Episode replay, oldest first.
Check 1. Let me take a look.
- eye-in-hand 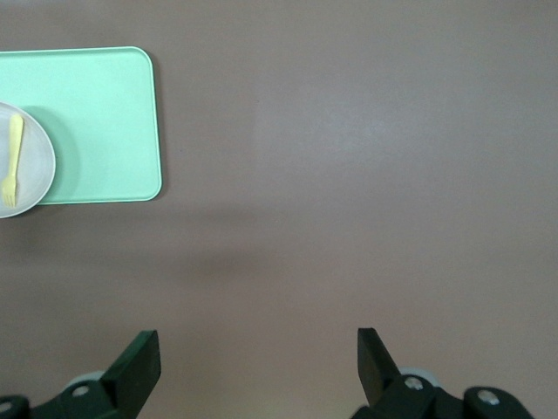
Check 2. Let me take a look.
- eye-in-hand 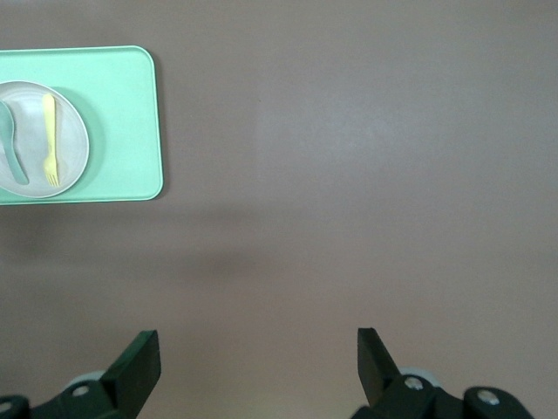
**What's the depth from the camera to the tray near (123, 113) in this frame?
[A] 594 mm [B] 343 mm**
[A]

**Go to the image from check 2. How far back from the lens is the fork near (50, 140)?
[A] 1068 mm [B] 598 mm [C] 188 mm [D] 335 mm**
[B]

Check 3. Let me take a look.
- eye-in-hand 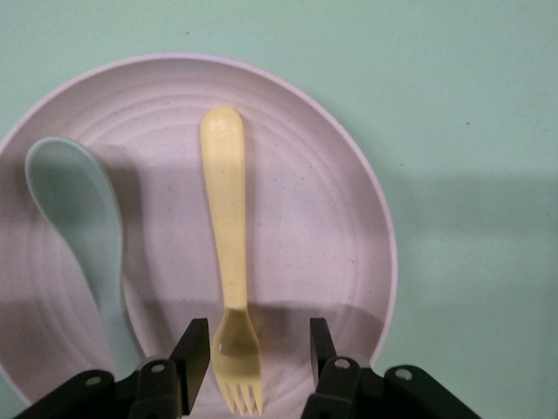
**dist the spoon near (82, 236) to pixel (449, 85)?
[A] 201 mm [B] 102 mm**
[A]

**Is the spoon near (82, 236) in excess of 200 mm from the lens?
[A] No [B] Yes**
[A]

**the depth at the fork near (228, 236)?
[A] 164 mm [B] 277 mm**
[A]

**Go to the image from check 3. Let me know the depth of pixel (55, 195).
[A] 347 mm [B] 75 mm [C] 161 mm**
[C]

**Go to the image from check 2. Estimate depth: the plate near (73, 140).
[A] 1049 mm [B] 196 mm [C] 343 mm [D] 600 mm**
[D]

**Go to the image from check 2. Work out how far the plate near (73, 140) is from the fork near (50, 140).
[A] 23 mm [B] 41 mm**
[B]

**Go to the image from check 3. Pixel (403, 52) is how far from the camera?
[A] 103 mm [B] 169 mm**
[B]

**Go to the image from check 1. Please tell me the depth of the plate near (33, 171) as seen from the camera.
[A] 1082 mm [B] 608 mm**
[B]

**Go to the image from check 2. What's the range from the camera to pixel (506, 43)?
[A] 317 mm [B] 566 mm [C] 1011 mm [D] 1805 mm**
[B]

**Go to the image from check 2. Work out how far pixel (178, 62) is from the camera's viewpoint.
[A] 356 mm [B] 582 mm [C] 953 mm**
[B]

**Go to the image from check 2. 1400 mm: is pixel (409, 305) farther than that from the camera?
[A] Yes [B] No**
[B]

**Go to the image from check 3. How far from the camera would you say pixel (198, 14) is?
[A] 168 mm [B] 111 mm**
[A]

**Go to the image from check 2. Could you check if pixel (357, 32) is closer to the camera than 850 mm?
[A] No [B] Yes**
[B]

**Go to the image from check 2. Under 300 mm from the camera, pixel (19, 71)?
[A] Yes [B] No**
[B]

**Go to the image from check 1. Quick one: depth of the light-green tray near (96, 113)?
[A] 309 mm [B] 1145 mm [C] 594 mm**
[C]

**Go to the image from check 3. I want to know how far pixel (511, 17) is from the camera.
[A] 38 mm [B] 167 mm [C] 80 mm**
[B]

